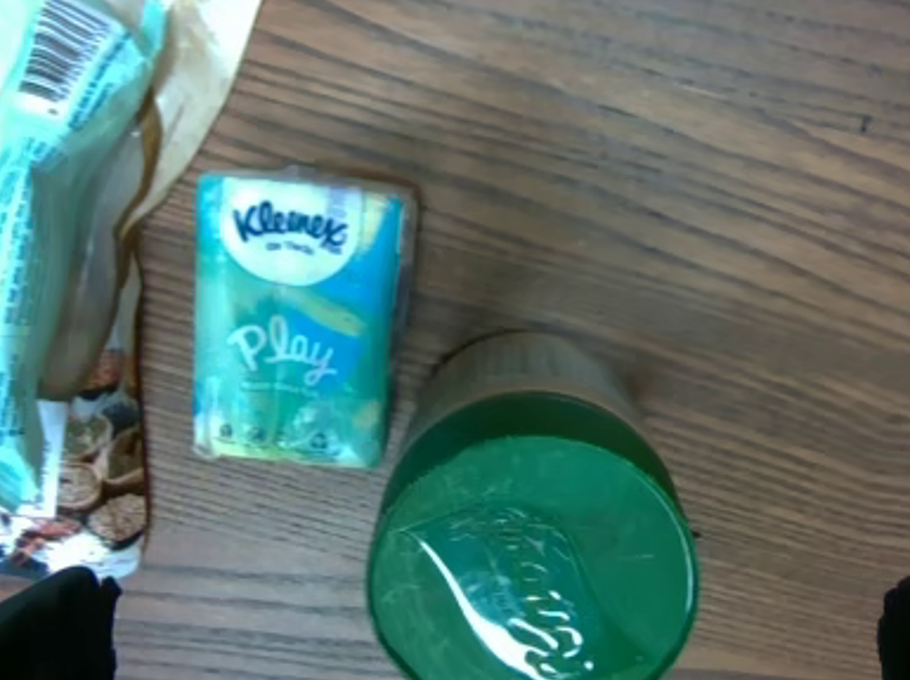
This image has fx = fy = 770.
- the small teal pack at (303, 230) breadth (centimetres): 5
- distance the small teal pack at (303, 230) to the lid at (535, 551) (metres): 0.10
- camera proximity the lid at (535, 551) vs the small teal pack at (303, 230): lid
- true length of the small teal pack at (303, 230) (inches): 3
